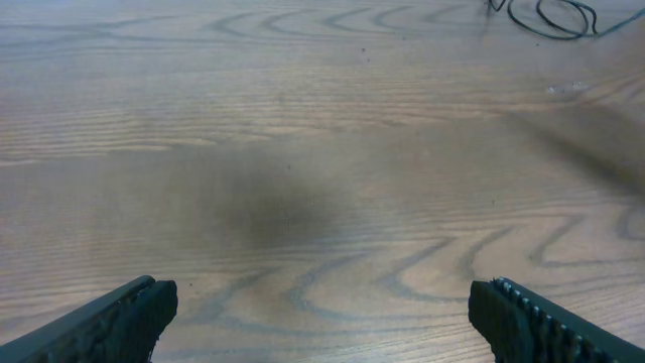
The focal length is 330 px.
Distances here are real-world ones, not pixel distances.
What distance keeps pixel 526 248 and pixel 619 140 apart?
27.4 cm

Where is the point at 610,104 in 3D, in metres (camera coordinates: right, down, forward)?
(0.481, -0.131, 0.547)

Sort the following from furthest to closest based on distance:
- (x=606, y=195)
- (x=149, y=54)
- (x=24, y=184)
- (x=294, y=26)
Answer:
(x=294, y=26) > (x=149, y=54) > (x=606, y=195) > (x=24, y=184)

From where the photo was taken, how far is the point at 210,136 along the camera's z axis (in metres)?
0.454

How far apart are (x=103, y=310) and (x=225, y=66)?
0.512m

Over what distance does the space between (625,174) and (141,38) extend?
782mm

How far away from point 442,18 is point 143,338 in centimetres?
70.4

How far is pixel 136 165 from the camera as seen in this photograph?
1.390 ft

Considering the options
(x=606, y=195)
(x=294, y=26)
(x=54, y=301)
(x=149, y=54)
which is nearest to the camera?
(x=54, y=301)

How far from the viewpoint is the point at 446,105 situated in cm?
51.7

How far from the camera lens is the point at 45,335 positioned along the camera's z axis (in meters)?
0.061

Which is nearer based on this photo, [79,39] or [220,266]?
[220,266]

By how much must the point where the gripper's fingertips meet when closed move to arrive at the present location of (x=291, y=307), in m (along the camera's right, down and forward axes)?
(-0.036, 0.103, 0.261)

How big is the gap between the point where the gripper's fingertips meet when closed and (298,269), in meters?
0.290

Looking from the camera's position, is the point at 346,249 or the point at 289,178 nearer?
the point at 346,249

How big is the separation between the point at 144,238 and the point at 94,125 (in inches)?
7.63

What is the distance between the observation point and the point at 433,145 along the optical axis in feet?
1.562

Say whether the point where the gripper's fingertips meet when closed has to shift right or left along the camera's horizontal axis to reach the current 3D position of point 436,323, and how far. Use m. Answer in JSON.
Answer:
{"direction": "right", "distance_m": 0.124}

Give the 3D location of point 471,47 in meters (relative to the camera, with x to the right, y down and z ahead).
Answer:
(0.264, -0.243, 0.591)

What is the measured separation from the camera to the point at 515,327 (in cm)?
7.4

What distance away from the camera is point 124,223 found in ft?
1.267

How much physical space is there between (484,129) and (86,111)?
583 millimetres

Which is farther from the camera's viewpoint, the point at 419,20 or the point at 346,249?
the point at 419,20

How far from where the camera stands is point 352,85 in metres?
0.522

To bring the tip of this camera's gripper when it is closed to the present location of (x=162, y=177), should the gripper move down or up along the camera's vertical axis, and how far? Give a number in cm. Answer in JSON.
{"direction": "up", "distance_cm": 3.9}

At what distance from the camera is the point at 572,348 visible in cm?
6.2

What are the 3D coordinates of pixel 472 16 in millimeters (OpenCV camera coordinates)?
(287, -324, 637)
